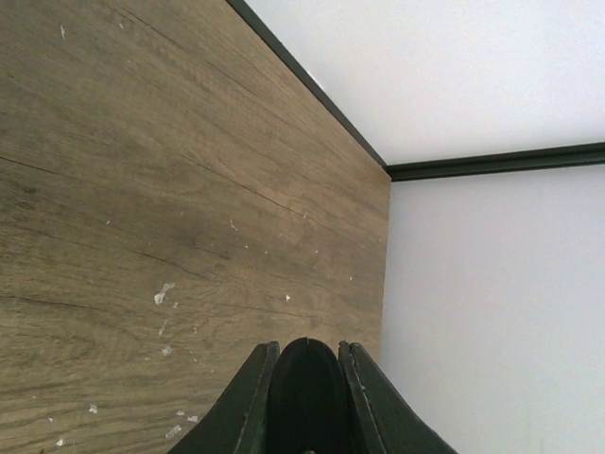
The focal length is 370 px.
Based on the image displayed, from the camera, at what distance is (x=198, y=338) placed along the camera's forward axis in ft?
1.062

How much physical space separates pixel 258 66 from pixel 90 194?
9.39 inches

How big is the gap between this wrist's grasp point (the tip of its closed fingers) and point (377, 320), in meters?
0.616

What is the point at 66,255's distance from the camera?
0.765 ft

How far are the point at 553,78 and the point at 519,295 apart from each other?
0.358 m

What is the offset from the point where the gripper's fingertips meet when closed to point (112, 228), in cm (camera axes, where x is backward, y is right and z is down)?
(-16.4, -13.7, -3.6)

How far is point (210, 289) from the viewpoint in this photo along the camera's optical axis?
337 mm

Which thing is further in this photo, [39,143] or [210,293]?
[210,293]

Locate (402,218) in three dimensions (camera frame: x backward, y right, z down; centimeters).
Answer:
(-78.8, 20.4, -2.4)

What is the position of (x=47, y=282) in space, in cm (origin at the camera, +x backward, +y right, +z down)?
(-22.3, -15.8, 3.2)

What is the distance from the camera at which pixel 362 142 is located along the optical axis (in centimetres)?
69.2

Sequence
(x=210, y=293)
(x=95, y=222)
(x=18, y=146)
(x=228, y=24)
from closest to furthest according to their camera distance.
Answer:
(x=18, y=146), (x=95, y=222), (x=210, y=293), (x=228, y=24)

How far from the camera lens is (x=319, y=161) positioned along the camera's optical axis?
20.25 inches

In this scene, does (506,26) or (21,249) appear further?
(506,26)

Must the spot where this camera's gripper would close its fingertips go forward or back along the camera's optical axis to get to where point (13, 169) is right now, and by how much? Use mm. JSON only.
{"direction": "forward", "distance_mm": 115}

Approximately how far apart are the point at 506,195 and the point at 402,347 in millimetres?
352

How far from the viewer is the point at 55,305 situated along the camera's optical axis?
0.744ft

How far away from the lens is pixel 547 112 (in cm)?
55.6

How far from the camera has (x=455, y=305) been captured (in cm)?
69.1

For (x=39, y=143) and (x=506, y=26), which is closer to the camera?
(x=39, y=143)

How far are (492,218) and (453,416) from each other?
36.8 centimetres

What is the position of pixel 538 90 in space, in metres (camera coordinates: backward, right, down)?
(-0.508, 0.322, -0.194)

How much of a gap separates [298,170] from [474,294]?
43.1 cm

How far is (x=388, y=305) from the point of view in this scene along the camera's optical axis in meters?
0.753

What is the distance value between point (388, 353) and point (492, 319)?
0.666 feet

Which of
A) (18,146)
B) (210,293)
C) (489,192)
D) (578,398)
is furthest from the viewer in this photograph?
(489,192)

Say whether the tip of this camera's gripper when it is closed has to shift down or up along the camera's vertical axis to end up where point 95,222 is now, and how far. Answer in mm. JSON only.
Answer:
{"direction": "up", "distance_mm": 40}
